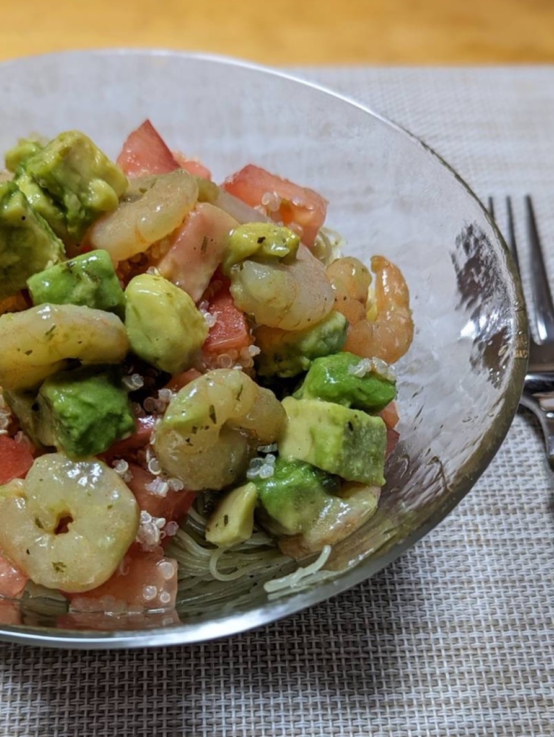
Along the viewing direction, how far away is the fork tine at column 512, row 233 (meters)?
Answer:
0.431
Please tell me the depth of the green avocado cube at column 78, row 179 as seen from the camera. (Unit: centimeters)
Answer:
30.5
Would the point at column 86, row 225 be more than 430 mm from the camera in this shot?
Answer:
no
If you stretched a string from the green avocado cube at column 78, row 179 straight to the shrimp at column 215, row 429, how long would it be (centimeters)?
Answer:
7.8
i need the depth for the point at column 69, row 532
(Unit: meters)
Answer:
0.277
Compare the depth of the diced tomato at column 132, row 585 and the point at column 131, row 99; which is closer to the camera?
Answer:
diced tomato at column 132, row 585
